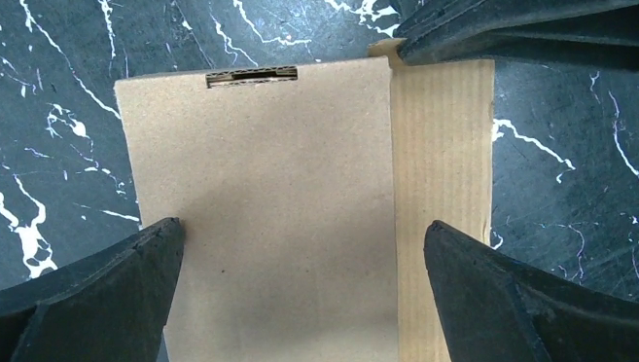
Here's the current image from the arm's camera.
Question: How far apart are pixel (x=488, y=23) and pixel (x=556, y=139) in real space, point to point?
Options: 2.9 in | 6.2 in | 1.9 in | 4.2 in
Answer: 4.2 in

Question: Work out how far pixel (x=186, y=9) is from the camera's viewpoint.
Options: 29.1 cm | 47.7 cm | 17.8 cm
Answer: 17.8 cm

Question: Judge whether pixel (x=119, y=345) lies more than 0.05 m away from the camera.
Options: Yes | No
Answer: Yes

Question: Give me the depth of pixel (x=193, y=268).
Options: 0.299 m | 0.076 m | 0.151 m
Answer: 0.151 m

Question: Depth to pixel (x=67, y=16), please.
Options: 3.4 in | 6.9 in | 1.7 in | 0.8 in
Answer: 6.9 in

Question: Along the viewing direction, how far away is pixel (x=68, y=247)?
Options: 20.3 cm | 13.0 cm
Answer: 20.3 cm

